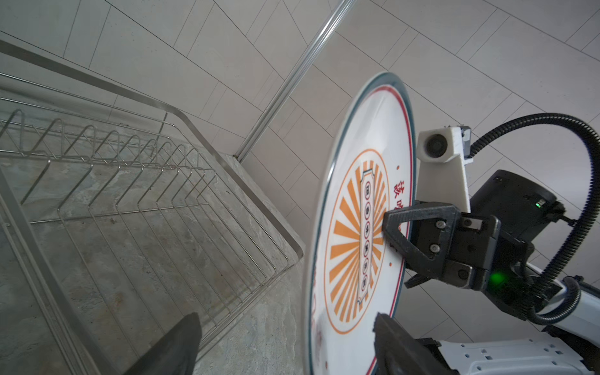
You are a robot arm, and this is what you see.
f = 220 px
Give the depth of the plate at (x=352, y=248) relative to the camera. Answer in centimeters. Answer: approx. 13.8 centimeters
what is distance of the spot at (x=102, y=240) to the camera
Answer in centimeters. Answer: approx. 26.4 centimeters
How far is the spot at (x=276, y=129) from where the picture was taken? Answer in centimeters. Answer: approx. 87.2 centimeters
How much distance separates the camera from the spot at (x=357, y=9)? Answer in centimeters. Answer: approx. 78.0 centimeters
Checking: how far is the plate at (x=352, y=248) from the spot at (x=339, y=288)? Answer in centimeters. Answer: approx. 2.4 centimeters
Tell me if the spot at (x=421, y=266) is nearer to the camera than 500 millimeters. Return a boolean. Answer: true
